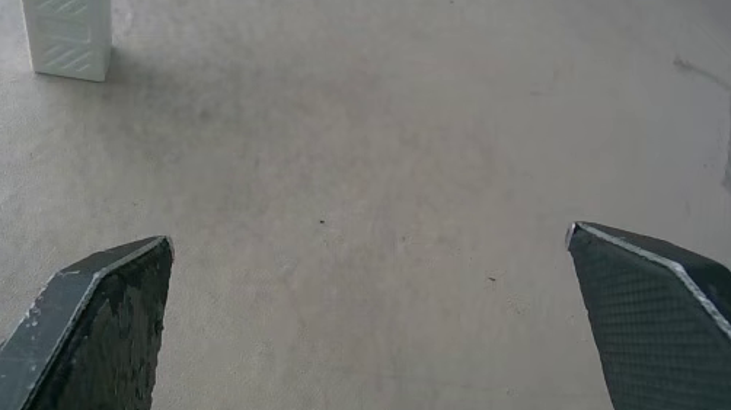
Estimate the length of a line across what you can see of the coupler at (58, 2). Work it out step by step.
Real size ≈ 2.2 cm
Edges: (20, 3), (109, 1)
Size in pixels = sqrt((109 - 20)^2 + (3 - 1)^2) = 89 px
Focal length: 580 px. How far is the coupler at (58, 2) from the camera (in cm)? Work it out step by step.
Distance from the camera = focal length * real size / size in pixels = 580 * 2.2 / 89 = 14.3 cm
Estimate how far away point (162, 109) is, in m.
0.173
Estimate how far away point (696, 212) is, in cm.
20.5
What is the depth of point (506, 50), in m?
0.226
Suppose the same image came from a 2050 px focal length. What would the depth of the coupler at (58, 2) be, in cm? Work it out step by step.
Distance from the camera = focal length * real size / size in pixels = 2050 * 2.2 / 89 = 50.7 cm
